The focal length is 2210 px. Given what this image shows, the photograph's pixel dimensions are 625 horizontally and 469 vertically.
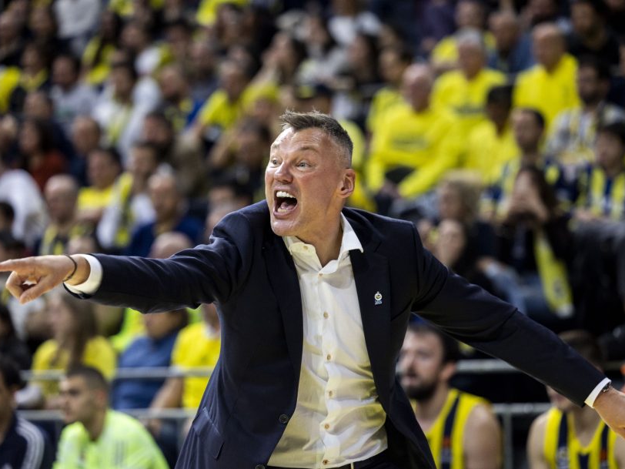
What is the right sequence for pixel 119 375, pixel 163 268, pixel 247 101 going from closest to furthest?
1. pixel 163 268
2. pixel 119 375
3. pixel 247 101

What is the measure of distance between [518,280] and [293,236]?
798 centimetres

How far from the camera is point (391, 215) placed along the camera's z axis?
60.7ft

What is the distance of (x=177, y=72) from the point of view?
979 inches

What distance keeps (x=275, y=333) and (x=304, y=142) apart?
728mm

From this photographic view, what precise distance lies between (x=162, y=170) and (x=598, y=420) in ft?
31.0

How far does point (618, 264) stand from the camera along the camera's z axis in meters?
14.7

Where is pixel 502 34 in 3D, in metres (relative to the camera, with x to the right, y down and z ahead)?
(1.86, -1.96, 21.69)

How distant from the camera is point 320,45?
24.9 meters

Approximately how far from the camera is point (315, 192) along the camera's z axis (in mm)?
7754

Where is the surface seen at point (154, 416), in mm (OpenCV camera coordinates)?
(-1015, 1166, 14180)

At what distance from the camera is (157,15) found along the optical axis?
28955 millimetres

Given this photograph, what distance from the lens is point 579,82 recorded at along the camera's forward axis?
18.1 meters

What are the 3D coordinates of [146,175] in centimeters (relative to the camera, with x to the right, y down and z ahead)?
(-157, -55, 2095)

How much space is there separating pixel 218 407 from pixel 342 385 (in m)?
0.48

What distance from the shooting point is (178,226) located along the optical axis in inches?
759

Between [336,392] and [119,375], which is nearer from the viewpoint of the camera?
[336,392]

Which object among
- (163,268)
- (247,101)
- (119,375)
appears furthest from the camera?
(247,101)

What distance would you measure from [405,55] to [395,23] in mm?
2952

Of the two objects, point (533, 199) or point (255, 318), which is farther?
point (533, 199)

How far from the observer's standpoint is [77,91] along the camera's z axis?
2772cm

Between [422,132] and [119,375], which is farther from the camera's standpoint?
[422,132]

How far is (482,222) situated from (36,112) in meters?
10.8
